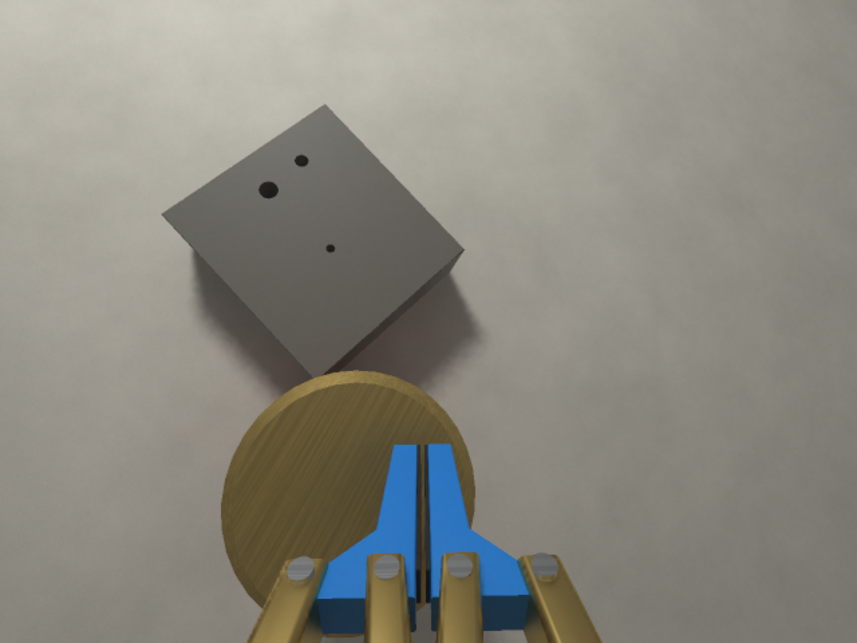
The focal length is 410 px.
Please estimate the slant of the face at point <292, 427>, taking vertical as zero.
Approx. 90°.
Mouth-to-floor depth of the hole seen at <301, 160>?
Approx. 8 millimeters.
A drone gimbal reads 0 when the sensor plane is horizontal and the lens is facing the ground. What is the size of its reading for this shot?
Approx. 15°.
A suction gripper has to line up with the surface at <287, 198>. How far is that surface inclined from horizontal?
Approx. 0°.
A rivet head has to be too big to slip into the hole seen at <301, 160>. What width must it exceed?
Approx. 7 millimeters.
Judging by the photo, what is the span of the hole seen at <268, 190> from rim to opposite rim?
Approx. 9 millimeters.
